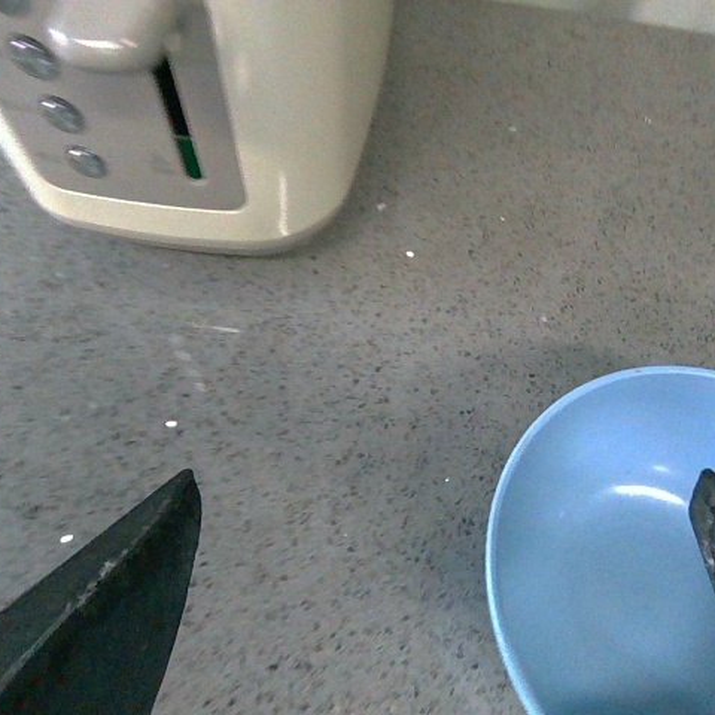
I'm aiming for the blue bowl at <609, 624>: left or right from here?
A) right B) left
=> A
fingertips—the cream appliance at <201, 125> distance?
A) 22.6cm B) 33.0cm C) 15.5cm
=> C
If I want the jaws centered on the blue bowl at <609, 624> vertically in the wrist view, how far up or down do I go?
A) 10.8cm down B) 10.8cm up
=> A
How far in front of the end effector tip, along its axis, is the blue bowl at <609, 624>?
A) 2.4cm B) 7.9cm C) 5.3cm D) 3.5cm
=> C
